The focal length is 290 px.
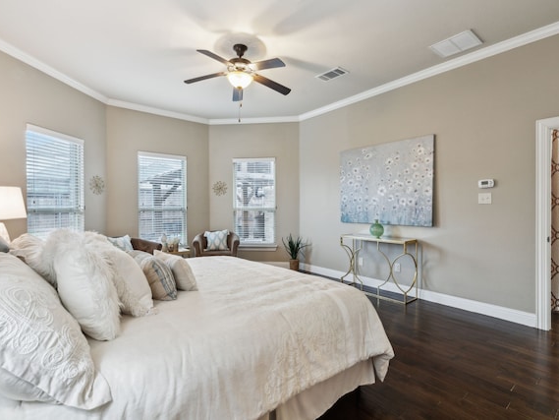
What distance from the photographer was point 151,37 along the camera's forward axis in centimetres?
292

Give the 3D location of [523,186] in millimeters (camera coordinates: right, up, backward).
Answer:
(2555, 248, -3119)

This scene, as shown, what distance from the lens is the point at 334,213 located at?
16.7 feet

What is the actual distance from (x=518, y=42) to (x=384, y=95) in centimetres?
154

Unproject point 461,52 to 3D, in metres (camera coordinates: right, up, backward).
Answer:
(2.05, 1.77, -3.34)

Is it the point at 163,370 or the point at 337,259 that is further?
the point at 337,259

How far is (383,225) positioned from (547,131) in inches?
80.3

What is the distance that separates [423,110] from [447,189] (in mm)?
1082

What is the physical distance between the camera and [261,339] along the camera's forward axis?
4.53 feet

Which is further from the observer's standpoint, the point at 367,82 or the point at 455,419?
the point at 367,82

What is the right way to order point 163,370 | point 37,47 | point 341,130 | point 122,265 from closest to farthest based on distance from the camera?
1. point 163,370
2. point 122,265
3. point 37,47
4. point 341,130

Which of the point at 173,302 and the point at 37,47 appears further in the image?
the point at 37,47

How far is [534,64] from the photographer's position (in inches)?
119

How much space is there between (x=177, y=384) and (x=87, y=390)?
296 mm

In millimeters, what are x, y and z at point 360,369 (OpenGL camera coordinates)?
(517, -1024, -1894)

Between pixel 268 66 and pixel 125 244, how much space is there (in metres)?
3.04

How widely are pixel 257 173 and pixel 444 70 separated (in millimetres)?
3377

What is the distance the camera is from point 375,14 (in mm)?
2624

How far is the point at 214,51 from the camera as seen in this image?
3.19 meters

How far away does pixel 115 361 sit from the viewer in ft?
3.63

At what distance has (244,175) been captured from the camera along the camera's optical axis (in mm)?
5749

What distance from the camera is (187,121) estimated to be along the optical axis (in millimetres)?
5495

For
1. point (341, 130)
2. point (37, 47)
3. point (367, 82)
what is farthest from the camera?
point (341, 130)
